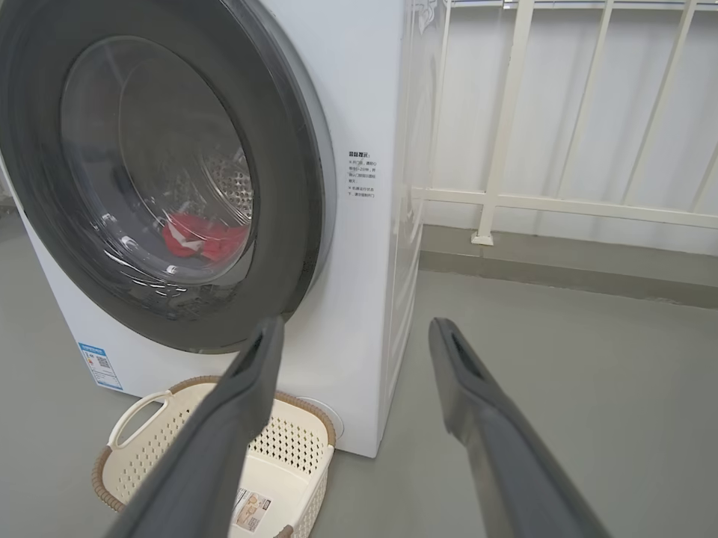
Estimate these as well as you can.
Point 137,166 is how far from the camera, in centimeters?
54.8 cm
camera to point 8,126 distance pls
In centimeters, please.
42.7 cm
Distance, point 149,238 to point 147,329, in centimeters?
14.1 cm
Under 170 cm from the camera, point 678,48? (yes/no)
yes
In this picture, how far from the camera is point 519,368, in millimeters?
821 mm
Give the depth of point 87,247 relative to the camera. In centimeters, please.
50.2 cm
